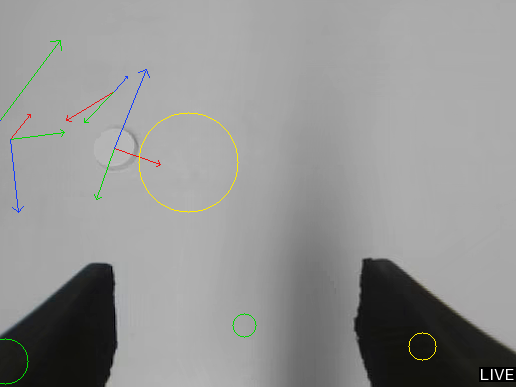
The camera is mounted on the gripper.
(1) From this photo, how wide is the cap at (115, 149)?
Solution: 4.3 cm
